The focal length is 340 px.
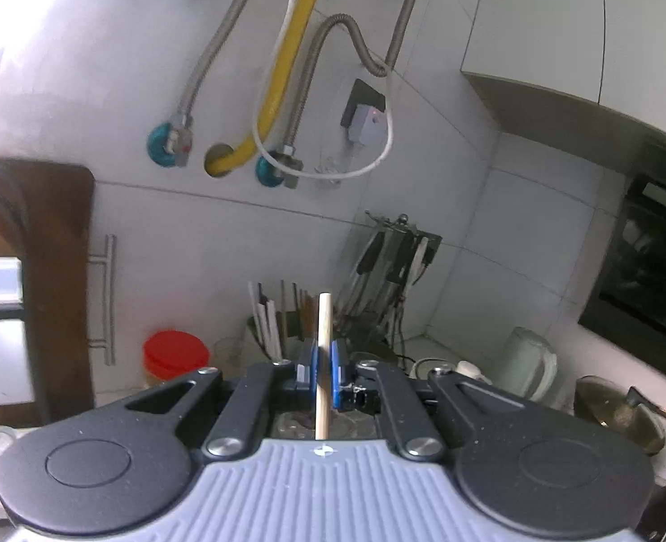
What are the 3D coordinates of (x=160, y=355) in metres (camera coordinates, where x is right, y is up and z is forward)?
(-0.217, -0.107, 0.374)

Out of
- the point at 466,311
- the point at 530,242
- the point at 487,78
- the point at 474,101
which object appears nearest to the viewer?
the point at 487,78

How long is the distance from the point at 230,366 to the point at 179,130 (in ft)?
1.122

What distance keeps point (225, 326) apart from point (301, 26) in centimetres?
44.8

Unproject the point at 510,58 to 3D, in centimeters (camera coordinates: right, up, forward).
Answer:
(43.7, 51.4, 61.3)

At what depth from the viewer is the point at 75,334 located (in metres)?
0.286

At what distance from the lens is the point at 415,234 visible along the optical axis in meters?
0.626

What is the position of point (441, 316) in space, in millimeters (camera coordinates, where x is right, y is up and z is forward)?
(396, -164, 1173)

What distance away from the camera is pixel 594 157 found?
0.775 m

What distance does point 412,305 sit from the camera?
3.318ft

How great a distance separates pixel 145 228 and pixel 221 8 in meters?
0.288

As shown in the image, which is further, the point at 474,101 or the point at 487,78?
the point at 474,101

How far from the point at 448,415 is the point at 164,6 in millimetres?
433

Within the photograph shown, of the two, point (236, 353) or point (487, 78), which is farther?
point (487, 78)

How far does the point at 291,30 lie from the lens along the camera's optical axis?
0.319 metres

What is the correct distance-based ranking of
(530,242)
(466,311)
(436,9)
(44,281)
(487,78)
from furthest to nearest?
(466,311)
(530,242)
(487,78)
(436,9)
(44,281)

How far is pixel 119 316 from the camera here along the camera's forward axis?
0.377 metres

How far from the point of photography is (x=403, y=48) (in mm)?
539

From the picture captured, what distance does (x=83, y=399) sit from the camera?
0.295 meters

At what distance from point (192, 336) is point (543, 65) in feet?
2.978

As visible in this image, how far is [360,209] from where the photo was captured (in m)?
0.647

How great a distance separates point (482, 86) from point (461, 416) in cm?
92.9

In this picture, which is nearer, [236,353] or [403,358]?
[236,353]
